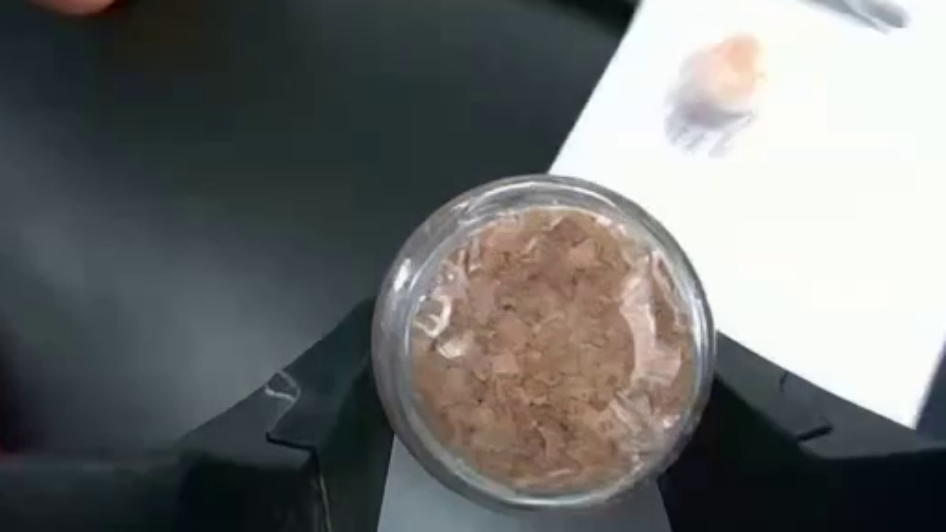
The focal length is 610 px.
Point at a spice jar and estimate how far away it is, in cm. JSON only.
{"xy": [541, 333], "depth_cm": 7.0}
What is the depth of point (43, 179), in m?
0.330
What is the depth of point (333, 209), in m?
0.307
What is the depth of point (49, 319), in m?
0.305
